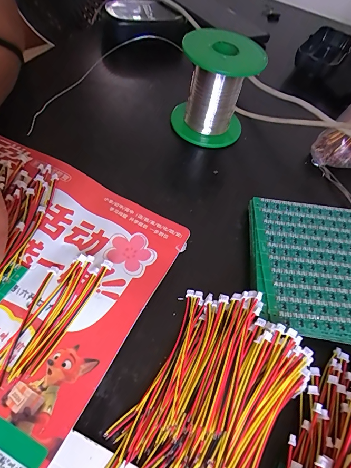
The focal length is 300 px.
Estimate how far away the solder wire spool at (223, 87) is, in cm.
26.2
